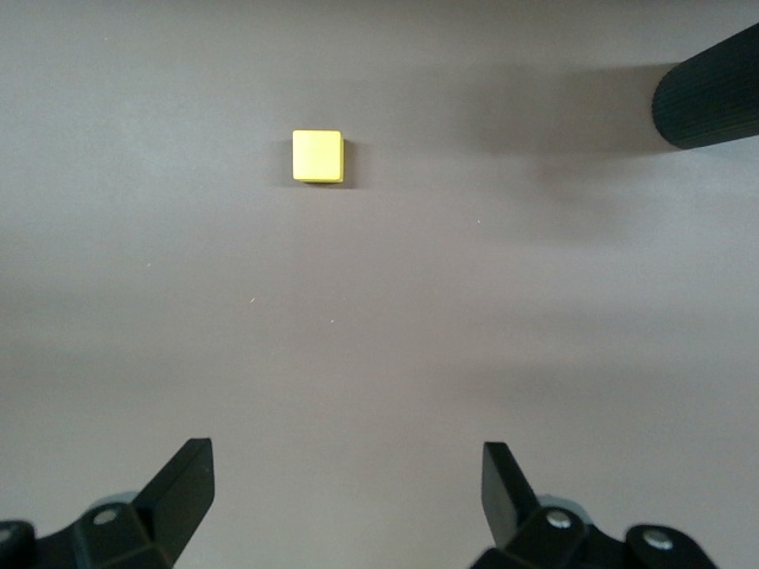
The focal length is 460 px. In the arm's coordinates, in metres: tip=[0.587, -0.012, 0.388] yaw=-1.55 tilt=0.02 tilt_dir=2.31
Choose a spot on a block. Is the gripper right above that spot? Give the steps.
Block: pixel (317, 148)
Where the gripper would land: (375, 293)
Offset right in the image ~ -0.058 m
Offset up in the image ~ 0.160 m
Image right, in the arm's axes = (cos(yaw), sin(yaw)) = (cos(-1.55), sin(-1.55)) = (0.021, -1.000)
Image up, in the arm's axes = (-sin(yaw), cos(yaw)) = (1.000, 0.021)
Move = offset right * image right + offset up * image up = -0.058 * (0.021, -1.000) + 0.160 * (1.000, 0.021) = (0.159, 0.061) m
Goal = tip + move = (0.587, -0.012) + (0.159, 0.061) = (0.746, 0.049) m
Length of the move = sqrt(0.159**2 + 0.061**2) = 0.170 m
Lined up (within 0.02 m)? 0.170 >= 0.02, so no
